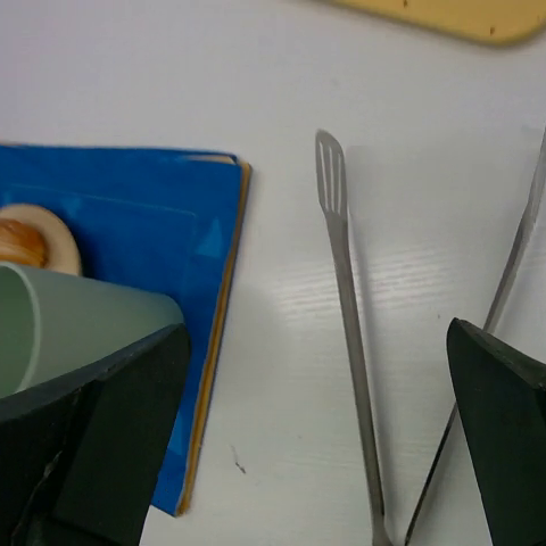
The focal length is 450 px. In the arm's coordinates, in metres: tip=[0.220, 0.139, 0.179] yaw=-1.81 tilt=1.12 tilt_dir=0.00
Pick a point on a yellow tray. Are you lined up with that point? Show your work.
Yellow tray: at (491, 22)
Going straight down, the gripper lands at: (433, 346)
Gap right in the picture ≈ 0.053 m
Gap up in the picture ≈ 0.205 m
Picture right, in the arm's axes = (cos(yaw), sin(yaw)) = (cos(-1.81), sin(-1.81)) = (-0.237, -0.972)
Picture up, in the arm's axes = (-sin(yaw), cos(yaw)) = (0.972, -0.237)
Move = gap right × picture right + gap up × picture up = 0.053 × (-0.237, -0.972) + 0.205 × (0.972, -0.237) = (0.187, -0.100) m
Target = tip + move = (0.220, 0.139) + (0.187, -0.100) = (0.407, 0.039) m
Length of the move = √(0.187² + (-0.100)²) = 0.212 m
Lined up (within 0.02 m)? 0.212 ≥ 0.02, so no
